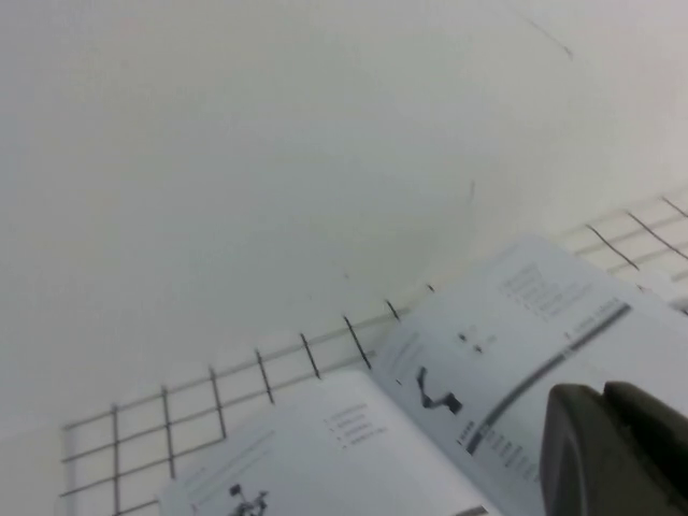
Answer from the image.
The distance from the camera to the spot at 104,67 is 18.4 inches.
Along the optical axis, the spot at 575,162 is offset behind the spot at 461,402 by 6.0 inches.
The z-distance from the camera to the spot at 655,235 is 27.9 inches.
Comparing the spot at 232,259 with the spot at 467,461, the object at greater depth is the spot at 232,259.
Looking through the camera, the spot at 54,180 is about 19.8 inches away.
